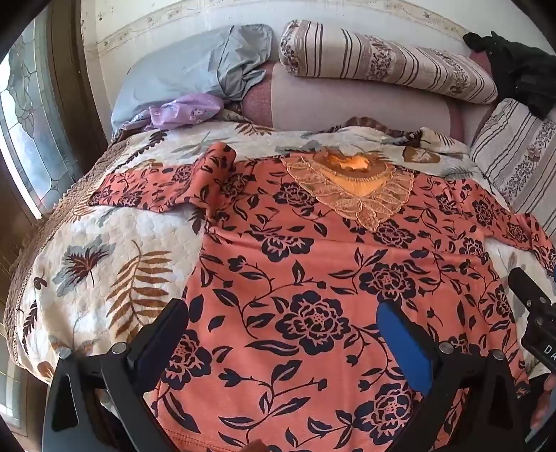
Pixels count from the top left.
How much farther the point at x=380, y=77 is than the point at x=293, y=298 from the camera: 24.7 centimetres.
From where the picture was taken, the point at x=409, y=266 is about 25.1 centimetres away.
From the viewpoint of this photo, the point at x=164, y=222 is 34.8 centimetres away.
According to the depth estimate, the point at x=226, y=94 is 59.0 centimetres from the camera.
